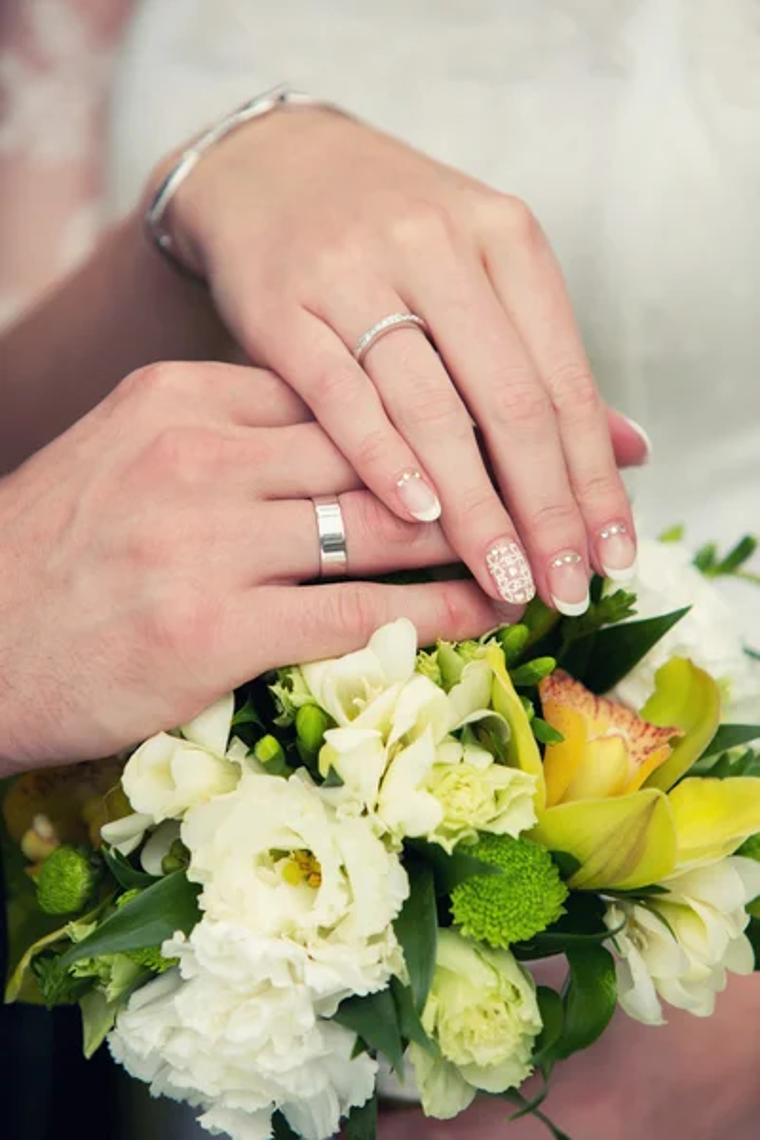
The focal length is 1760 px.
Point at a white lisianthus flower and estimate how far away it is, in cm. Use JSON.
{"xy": [301, 874], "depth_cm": 42.2}
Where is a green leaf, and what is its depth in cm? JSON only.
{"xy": [418, 931], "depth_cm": 40.6}
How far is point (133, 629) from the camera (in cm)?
45.5
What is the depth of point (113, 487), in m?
0.477
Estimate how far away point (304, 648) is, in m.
0.449
